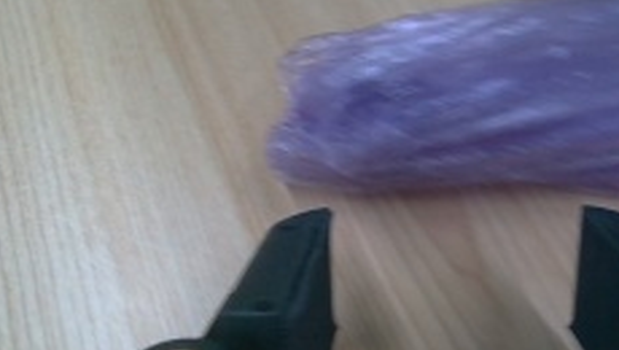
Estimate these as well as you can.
**What's the depth to the spot at pixel (515, 230)? A rough figure will do.**
12 cm

**Work out how far the spot at pixel (39, 324) is from the camera's viewpoint. A rough figure will do.**
12 cm

**Which has more distance from the camera: the spot at pixel (504, 345) or the spot at pixel (68, 216)?**
the spot at pixel (68, 216)

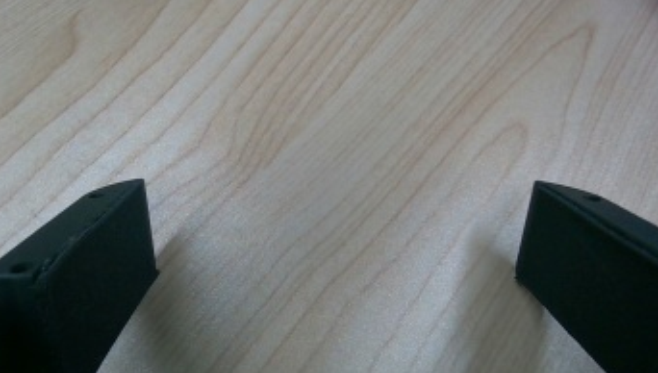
**What's the depth to the spot at pixel (508, 149)? A rough figure will do.**
12 cm

**Work out how far the spot at pixel (239, 348) is from the camera's viewpoint. A rough figure will do.**
9 cm

